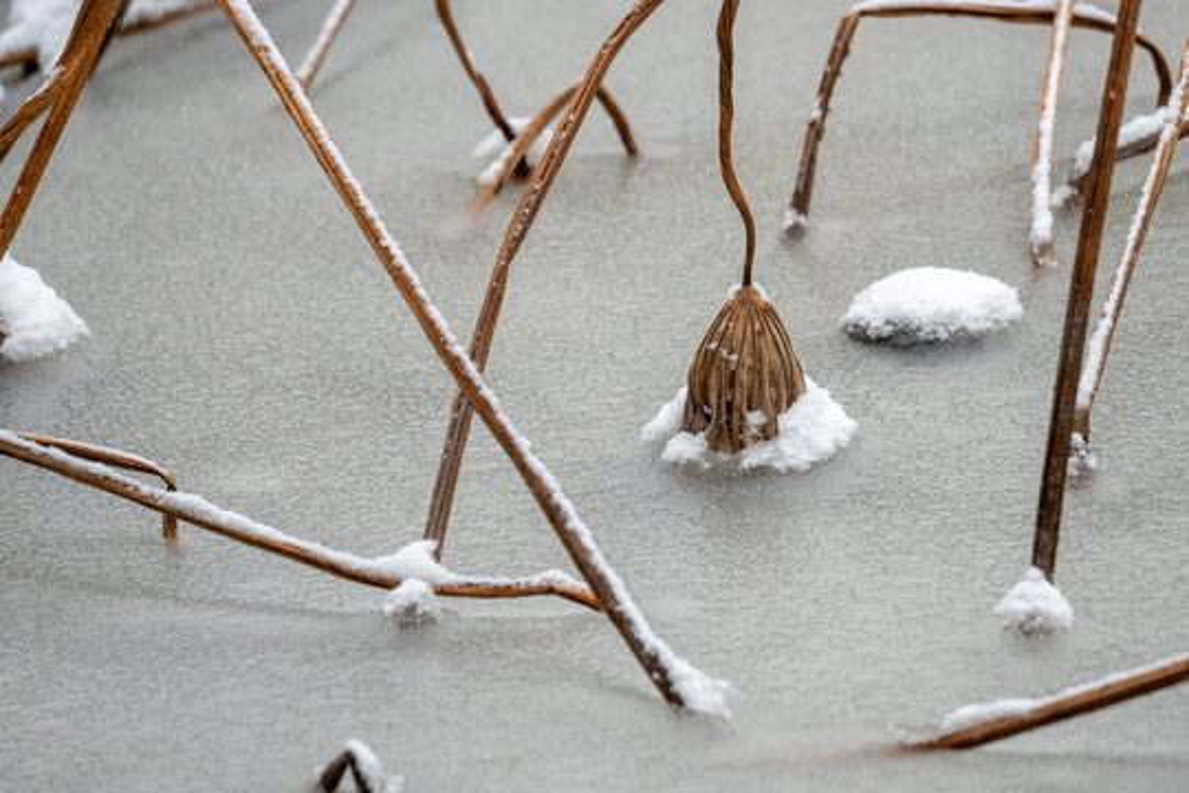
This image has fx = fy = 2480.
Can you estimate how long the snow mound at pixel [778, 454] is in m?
0.12 m
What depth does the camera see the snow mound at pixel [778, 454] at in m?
1.35 m
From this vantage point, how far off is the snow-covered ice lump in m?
1.45 m
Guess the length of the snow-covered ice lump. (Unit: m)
0.10 m
